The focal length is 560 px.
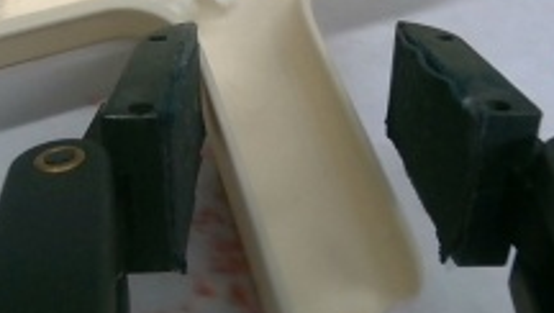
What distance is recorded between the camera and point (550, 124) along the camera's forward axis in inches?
5.31

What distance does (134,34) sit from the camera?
12.2 cm

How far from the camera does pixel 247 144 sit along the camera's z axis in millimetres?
122

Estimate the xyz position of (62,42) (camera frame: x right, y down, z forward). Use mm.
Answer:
(-46, -25, 117)

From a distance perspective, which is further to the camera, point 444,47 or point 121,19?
point 121,19

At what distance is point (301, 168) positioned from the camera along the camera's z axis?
0.123 meters

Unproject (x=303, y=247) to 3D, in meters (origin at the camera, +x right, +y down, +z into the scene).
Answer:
(0.006, 0.019, 0.119)

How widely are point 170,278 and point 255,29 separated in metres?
0.058

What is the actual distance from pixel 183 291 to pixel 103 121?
48 mm

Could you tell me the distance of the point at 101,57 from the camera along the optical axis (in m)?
0.120

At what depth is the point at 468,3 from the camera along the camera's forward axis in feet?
0.456

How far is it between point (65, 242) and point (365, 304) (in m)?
0.073

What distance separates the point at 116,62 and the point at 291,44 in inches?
1.56

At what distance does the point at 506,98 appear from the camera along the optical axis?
7.9 cm

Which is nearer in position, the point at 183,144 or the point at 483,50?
the point at 183,144

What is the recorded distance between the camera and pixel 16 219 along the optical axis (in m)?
0.065

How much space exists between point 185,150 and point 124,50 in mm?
43

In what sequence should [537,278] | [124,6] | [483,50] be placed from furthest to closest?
[483,50] → [124,6] → [537,278]

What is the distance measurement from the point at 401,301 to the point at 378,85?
0.048m

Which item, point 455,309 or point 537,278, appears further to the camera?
point 455,309

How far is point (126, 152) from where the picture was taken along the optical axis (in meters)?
0.078

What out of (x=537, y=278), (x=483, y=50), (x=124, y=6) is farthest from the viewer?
(x=483, y=50)

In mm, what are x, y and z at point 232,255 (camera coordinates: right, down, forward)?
(-9, 20, 116)
